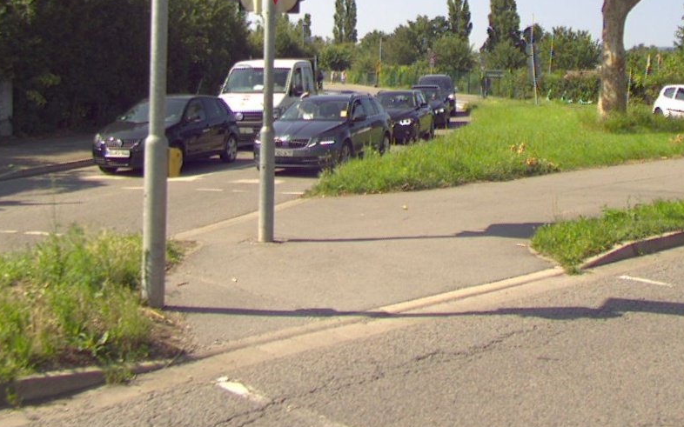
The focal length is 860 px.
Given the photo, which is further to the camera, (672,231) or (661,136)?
(661,136)

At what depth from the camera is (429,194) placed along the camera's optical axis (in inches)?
498

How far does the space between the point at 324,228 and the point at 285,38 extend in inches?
2080

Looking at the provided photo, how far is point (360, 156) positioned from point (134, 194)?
11.7 feet

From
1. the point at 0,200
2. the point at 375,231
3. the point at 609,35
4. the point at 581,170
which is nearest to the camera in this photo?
the point at 375,231

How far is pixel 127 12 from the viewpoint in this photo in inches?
956

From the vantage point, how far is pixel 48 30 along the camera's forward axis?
69.5ft

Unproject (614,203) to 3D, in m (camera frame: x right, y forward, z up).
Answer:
(3.54, 11.37, 0.13)

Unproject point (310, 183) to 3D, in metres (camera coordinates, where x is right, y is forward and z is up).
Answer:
(-0.54, 14.67, 0.50)

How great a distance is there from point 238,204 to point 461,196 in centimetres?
312

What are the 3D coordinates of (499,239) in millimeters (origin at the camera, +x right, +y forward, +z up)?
(1620, 9063, -248)

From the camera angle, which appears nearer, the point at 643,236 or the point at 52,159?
the point at 643,236

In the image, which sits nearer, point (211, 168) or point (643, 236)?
point (643, 236)

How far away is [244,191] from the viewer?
1344 cm

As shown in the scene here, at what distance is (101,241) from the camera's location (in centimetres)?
819

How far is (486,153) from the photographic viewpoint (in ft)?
52.7

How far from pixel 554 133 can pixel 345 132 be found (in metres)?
7.51

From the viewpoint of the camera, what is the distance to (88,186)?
1478 cm

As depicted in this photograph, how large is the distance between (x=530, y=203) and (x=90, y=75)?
1538 cm

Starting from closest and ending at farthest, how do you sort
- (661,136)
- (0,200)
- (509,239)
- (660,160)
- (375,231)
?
(509,239) → (375,231) → (0,200) → (660,160) → (661,136)

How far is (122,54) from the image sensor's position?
24288 mm

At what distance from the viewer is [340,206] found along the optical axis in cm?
1166

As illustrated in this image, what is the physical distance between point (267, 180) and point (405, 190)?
289 cm
